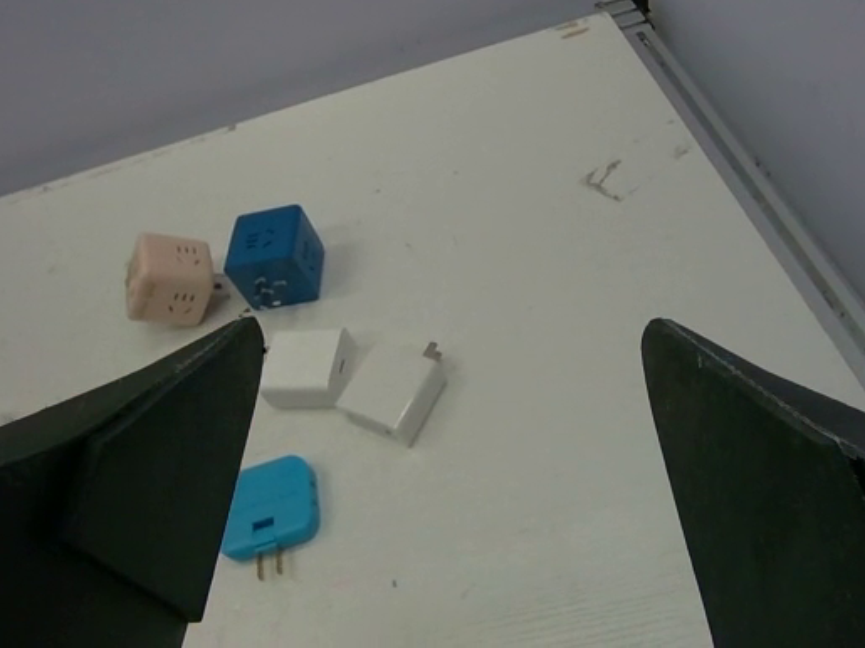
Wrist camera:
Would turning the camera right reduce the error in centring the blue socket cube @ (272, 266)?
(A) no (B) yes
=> (A)
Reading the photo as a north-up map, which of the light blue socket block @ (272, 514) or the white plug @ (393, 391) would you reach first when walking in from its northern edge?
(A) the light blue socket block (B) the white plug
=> (B)
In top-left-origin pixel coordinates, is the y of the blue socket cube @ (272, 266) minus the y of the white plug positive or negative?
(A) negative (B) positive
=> (A)
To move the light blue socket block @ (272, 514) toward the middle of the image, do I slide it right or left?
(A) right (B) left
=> (A)
